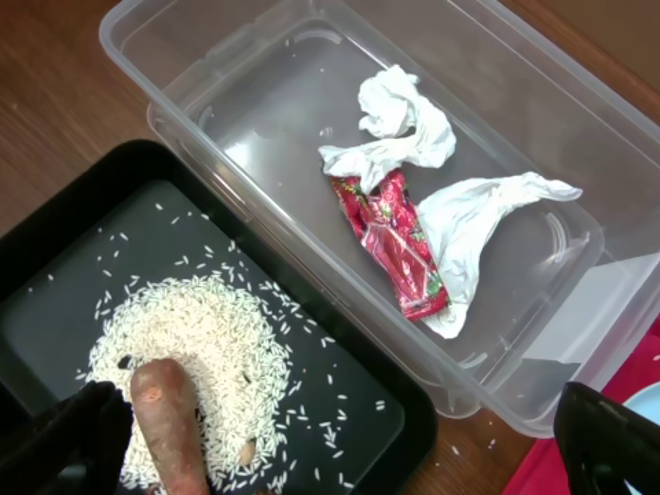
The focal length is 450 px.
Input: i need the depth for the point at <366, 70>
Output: About 14.4 in
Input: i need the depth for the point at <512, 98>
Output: About 12.2 in
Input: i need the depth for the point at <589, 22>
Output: About 15.1 in
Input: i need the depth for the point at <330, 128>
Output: About 13.8 in
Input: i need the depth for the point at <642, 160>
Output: About 10.1 in
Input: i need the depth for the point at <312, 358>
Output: About 11.8 in
